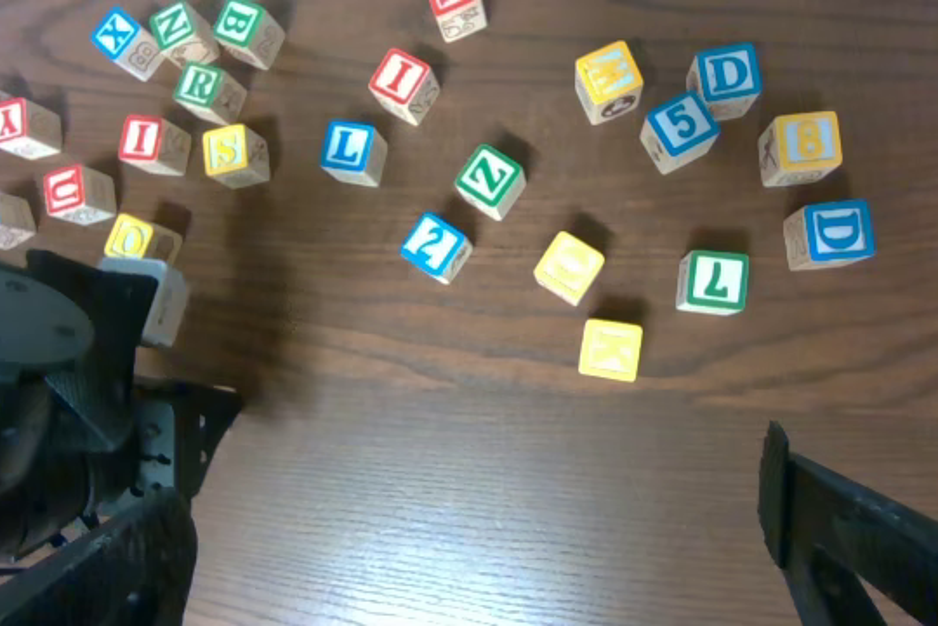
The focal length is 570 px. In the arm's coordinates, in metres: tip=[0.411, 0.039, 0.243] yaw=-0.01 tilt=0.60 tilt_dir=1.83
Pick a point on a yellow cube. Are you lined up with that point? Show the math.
Yellow cube: at (608, 353)
Where the gripper would land if it went straight down: (532, 428)
Gap right in the picture ≈ 0.044 m
Gap up in the picture ≈ 0.042 m
Picture right, in the arm's axes = (cos(yaw), sin(yaw)) = (cos(-0.01), sin(-0.01)) = (1.000, -0.010)
Picture up, in the arm's axes = (-sin(yaw), cos(yaw)) = (0.010, 1.000)
Move = gap right × picture right + gap up × picture up = 0.044 × (1.000, -0.010) + 0.042 × (0.010, 1.000) = (0.044, 0.042) m
Target = tip + move = (0.411, 0.039) + (0.044, 0.042) = (0.455, 0.081) m
Length of the move = √(0.044² + 0.042²) = 0.061 m
Lined up (within 0.02 m)? 0.061 ≥ 0.02, so no
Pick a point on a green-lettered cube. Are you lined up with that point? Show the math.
Green-lettered cube: at (713, 286)
Where the gripper would land if it went straight down: (532, 428)
Gap right in the picture ≈ 0.098 m
Gap up in the picture ≈ 0.078 m
Picture right, in the arm's axes = (cos(yaw), sin(yaw)) = (cos(-0.01), sin(-0.01)) = (1.000, -0.010)
Picture up, in the arm's axes = (-sin(yaw), cos(yaw)) = (0.010, 1.000)
Move = gap right × picture right + gap up × picture up = 0.098 × (1.000, -0.010) + 0.078 × (0.010, 1.000) = (0.099, 0.077) m
Target = tip + move = (0.411, 0.039) + (0.099, 0.077) = (0.510, 0.116) m
Length of the move = √(0.099² + 0.077²) = 0.125 m
Lined up (within 0.02 m)? 0.125 ≥ 0.02, so no
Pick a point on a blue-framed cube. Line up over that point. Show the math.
Blue-framed cube: at (435, 246)
Where the gripper would land if it went straight down: (532, 428)
Gap right in the picture ≈ -0.053 m
Gap up in the picture ≈ 0.105 m
Picture right, in the arm's axes = (cos(yaw), sin(yaw)) = (cos(-0.01), sin(-0.01)) = (1.000, -0.010)
Picture up, in the arm's axes = (-sin(yaw), cos(yaw)) = (0.010, 1.000)
Move = gap right × picture right + gap up × picture up = -0.053 × (1.000, -0.010) + 0.105 × (0.010, 1.000) = (-0.052, 0.106) m
Target = tip + move = (0.411, 0.039) + (-0.052, 0.106) = (0.359, 0.145) m
Length of the move = √((-0.052)² + 0.106²) = 0.118 m
Lined up before the move (within 0.02 m)? 0.118 ≥ 0.02, so no
